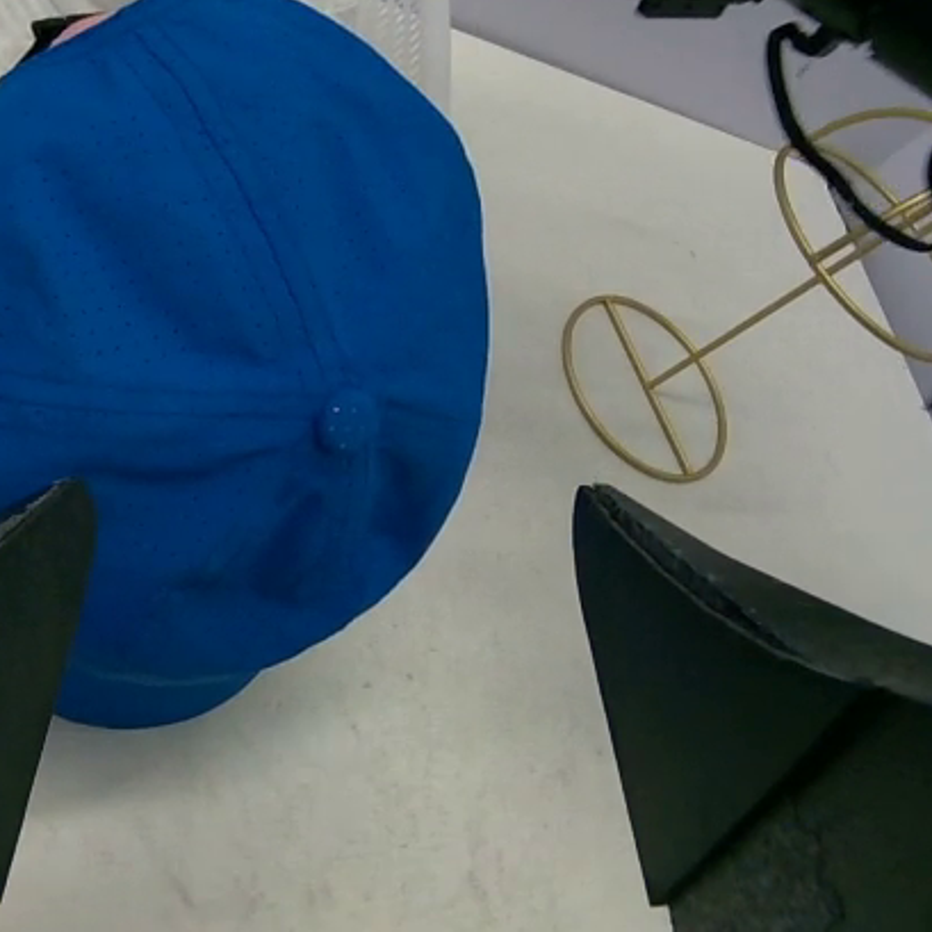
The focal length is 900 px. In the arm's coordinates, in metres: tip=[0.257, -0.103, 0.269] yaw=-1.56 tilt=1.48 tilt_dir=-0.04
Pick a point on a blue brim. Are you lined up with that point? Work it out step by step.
Blue brim: at (126, 702)
Spot straight below the gripper: (174, 641)
Gap right in the picture ≈ 0.020 m (measured parallel to the ground, though from here the point appears left of the landing spot)
Gap up in the picture ≈ 0.016 m (measured parallel to the ground, though from here the point appears below the landing spot)
Picture right, in the arm's axes = (cos(yaw), sin(yaw)) = (cos(-1.56), sin(-1.56)) = (0.011, -1.000)
Picture up, in the arm's axes = (-sin(yaw), cos(yaw)) = (1.000, 0.011)
Move = gap right × picture right + gap up × picture up = 0.020 × (0.011, -1.000) + 0.016 × (1.000, 0.011) = (0.016, -0.020) m
Target = tip + move = (0.257, -0.103) + (0.016, -0.020) = (0.273, -0.123) m
Distance to move = √(0.016² + (-0.020)²) = 0.026 m
Lined up (within 0.02 m)? 0.026 ≥ 0.02, so no
